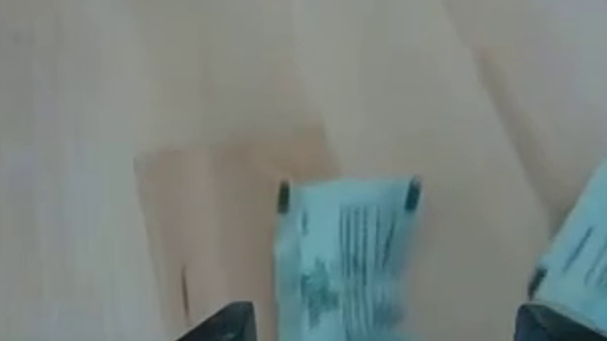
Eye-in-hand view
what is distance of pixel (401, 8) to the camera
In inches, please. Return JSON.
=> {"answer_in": 6.8}
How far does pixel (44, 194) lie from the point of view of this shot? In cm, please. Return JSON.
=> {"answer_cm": 13.6}
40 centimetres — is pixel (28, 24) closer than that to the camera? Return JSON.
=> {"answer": true}
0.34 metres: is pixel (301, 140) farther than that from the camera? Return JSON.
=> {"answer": false}
